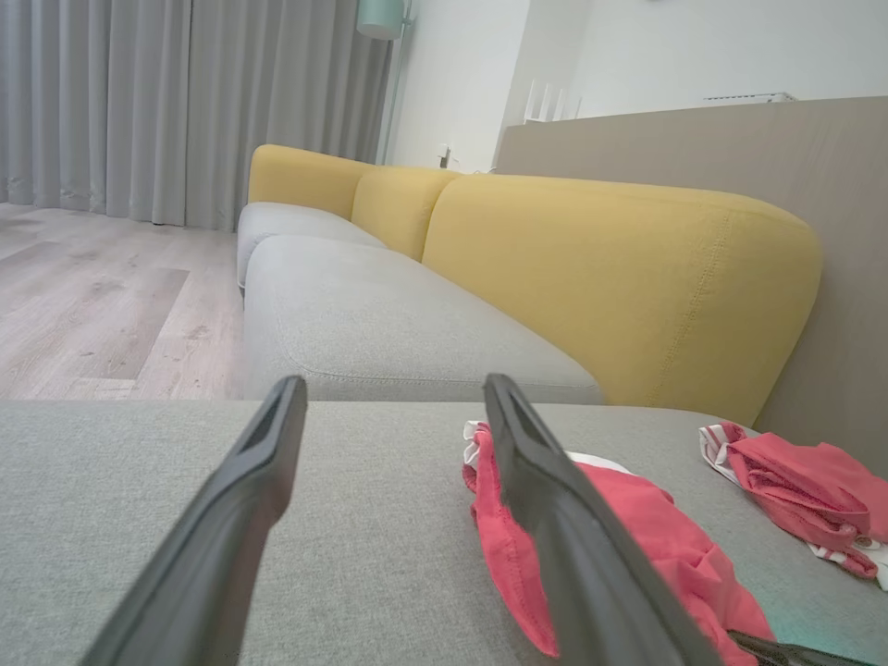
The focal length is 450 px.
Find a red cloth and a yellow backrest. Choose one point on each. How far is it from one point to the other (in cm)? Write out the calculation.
Red cloth: pixel (685, 556), depth ≈ 24.3 cm
Yellow backrest: pixel (657, 276), depth ≈ 74.5 cm
Gap in the image plane ≈ 36.8 cm
Depth gap = 74.5 - 24.3 = 50.2 cm
Distance = √(gap in the image plane² + depth gap²) = √(36.8² + 50.2²) = 62.2 cm
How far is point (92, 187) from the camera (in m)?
2.987
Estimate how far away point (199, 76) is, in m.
2.940
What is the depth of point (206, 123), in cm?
305.6
